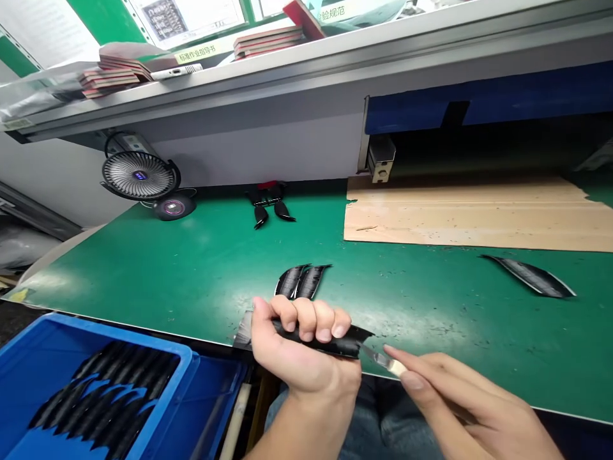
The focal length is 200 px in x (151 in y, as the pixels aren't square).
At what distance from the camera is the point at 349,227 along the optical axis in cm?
49.6

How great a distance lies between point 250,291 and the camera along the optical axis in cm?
38.1

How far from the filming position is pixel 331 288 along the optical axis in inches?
15.00

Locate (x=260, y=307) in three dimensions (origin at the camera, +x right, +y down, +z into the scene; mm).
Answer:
(-43, 94, 183)

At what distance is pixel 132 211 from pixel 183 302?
597mm

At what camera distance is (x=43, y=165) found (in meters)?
1.299

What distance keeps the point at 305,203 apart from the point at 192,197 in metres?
0.468

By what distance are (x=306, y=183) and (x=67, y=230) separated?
200.7cm

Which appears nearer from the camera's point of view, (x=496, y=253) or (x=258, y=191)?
(x=496, y=253)

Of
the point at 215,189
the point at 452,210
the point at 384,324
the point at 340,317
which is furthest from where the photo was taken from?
the point at 215,189

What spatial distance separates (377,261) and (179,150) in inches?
30.57

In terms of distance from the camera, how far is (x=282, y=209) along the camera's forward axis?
22.19 inches

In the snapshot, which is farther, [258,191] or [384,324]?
[258,191]

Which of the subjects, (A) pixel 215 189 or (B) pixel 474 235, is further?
(A) pixel 215 189

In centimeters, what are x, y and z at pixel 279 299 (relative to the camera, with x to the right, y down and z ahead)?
(-2.8, 9.4, 20.6)

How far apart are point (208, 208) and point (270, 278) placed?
0.440m

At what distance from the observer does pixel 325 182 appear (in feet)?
2.212

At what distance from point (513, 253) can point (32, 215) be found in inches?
104.06

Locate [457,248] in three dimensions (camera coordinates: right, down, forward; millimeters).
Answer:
(291, 47, 435)

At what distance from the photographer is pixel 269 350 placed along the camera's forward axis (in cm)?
15.9

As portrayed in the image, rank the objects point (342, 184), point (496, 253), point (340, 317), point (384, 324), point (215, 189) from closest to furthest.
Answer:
1. point (340, 317)
2. point (384, 324)
3. point (496, 253)
4. point (342, 184)
5. point (215, 189)

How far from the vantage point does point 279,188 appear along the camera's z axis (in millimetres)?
684

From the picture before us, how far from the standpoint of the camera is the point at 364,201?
58.0 centimetres
